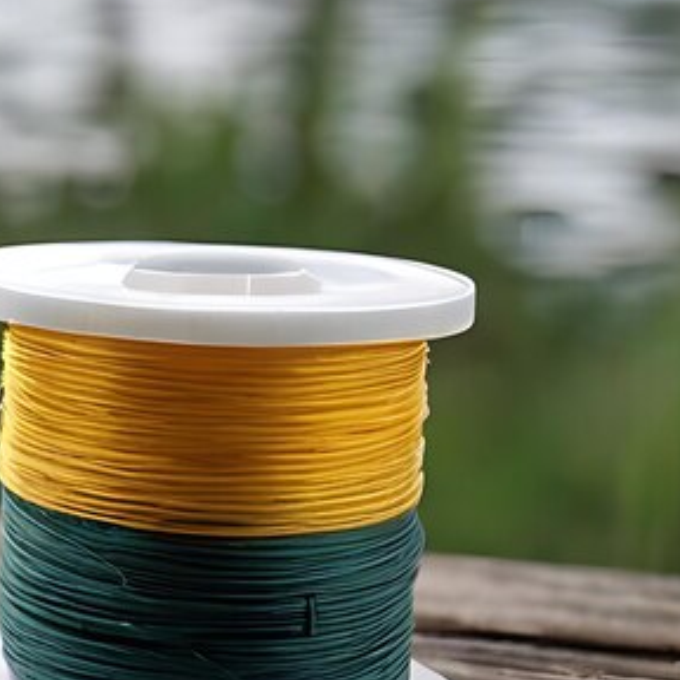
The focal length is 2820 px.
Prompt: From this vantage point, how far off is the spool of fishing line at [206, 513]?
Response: 38.2 cm

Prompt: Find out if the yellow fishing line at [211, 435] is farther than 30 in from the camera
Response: nope

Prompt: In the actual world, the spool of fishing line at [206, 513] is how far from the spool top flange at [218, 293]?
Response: 3.0 cm

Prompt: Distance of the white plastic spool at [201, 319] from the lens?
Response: 37.1 cm

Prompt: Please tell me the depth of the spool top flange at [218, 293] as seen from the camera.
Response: 38.5 cm

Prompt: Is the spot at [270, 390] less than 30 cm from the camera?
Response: nope

